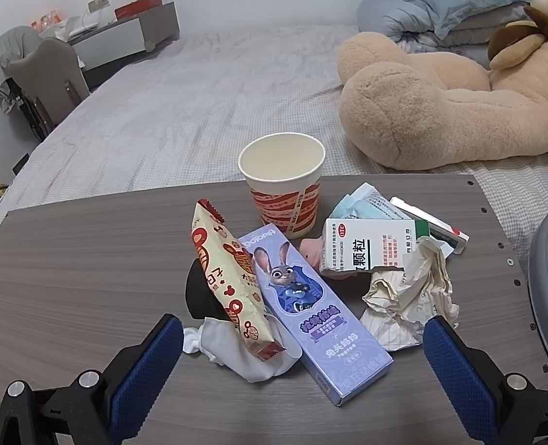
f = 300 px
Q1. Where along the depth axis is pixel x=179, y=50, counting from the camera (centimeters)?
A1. ~128.2 centimeters

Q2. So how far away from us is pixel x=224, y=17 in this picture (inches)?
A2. ~55.6 inches

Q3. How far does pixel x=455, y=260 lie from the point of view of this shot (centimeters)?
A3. ~24.1 centimeters

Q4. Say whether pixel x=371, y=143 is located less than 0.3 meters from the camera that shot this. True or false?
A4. False

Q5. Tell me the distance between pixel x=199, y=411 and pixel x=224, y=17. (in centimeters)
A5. ~181.1 centimeters

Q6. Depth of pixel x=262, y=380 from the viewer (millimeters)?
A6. ~197 millimeters

